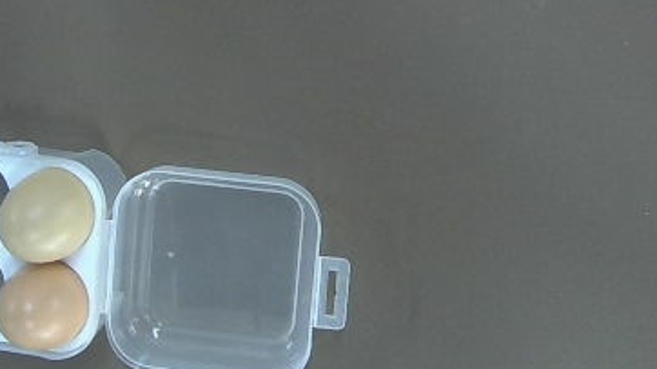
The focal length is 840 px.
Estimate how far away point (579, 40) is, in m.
0.39
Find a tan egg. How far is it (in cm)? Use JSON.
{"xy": [49, 211], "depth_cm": 39.3}
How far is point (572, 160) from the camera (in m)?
0.40
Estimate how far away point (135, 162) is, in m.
0.44
